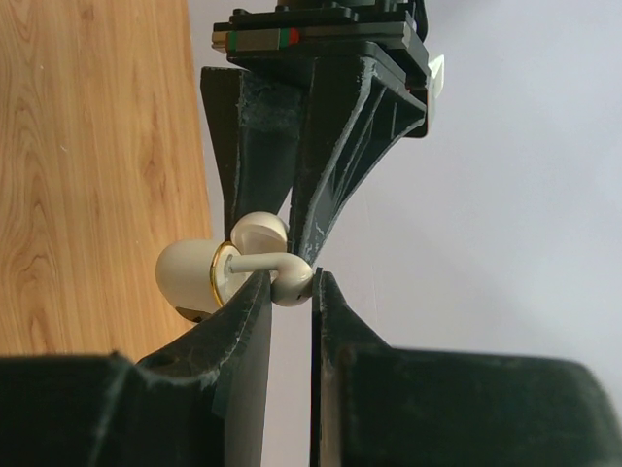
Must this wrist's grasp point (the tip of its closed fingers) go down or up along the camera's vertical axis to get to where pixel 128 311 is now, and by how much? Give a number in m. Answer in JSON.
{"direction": "down", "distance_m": 0.061}

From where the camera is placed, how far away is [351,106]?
14.2 cm

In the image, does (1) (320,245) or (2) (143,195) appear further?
(2) (143,195)

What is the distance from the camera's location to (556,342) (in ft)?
1.859

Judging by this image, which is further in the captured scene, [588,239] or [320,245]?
[588,239]

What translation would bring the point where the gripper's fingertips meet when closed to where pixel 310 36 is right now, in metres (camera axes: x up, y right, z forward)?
(0.089, 0.009, 0.002)

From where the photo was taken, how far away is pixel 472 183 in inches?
22.60

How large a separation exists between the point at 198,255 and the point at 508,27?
581 mm

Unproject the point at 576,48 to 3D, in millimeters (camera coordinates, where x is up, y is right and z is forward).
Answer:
(241, 346, 543)

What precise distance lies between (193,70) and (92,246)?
0.365m

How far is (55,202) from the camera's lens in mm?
327

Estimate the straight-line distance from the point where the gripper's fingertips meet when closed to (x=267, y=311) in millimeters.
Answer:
30

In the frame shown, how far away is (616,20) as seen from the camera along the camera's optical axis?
534 mm

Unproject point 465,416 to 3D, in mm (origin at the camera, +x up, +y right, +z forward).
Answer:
(-14, 12, 31)

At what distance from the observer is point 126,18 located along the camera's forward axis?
1.494 ft

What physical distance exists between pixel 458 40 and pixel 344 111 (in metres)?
0.513

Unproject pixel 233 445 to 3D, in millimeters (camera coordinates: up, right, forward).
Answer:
(-35, -13, 68)

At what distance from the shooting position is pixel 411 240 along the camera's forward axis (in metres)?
0.592

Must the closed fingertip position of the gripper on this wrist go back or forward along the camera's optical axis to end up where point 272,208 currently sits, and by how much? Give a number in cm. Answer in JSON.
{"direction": "forward", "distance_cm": 3.6}

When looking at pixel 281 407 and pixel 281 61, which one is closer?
pixel 281 61

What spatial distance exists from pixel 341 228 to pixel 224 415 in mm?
552

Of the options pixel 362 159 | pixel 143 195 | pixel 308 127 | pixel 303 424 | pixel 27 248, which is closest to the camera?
pixel 308 127

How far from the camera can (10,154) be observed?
0.289m

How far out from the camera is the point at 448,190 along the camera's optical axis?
58.0 centimetres

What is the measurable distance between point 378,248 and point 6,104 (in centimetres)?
45.6

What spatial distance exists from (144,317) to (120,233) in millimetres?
94

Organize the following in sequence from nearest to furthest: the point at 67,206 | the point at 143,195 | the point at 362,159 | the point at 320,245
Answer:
the point at 320,245, the point at 362,159, the point at 67,206, the point at 143,195
